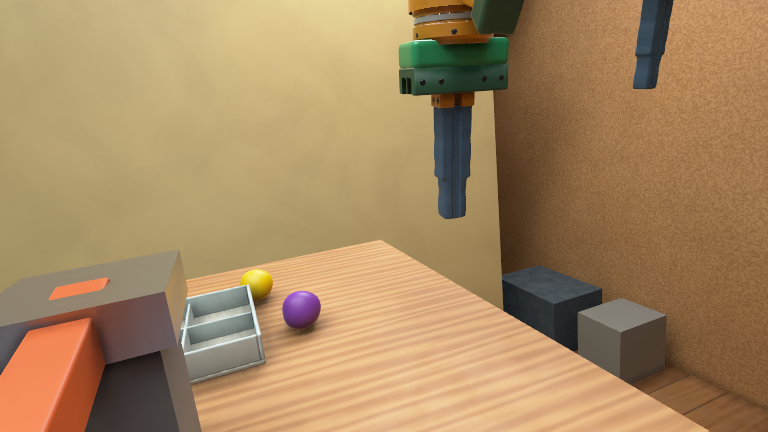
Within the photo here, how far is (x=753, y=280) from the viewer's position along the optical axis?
4.525ft

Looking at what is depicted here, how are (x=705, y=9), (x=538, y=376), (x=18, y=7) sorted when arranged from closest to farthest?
(x=538, y=376)
(x=18, y=7)
(x=705, y=9)

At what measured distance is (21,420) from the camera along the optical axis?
0.462ft

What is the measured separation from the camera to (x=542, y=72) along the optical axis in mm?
2076

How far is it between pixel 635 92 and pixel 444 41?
167.8 centimetres

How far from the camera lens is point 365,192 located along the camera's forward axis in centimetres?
154.1

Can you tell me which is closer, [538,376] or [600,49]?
[538,376]

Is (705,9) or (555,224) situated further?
(555,224)

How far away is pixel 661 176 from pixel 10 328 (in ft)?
6.222

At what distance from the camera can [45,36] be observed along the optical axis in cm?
112.7

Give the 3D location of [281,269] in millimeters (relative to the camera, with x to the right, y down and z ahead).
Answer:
(-174, 91, 704)

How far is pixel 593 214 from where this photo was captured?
6.357ft

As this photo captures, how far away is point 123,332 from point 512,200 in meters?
2.438

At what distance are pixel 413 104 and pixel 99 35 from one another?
99.4 cm

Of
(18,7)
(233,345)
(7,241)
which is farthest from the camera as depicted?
(7,241)

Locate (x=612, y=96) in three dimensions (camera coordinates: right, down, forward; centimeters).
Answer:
(95.7, -50.1, 174.1)

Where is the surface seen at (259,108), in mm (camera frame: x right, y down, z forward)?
(-407, -351, 1358)

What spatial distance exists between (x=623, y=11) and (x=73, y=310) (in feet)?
6.533

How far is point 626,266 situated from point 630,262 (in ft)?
0.099

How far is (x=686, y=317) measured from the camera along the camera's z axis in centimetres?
161.2

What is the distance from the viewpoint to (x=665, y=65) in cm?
152.0

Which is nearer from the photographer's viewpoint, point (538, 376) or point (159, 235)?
point (538, 376)

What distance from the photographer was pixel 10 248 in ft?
3.847
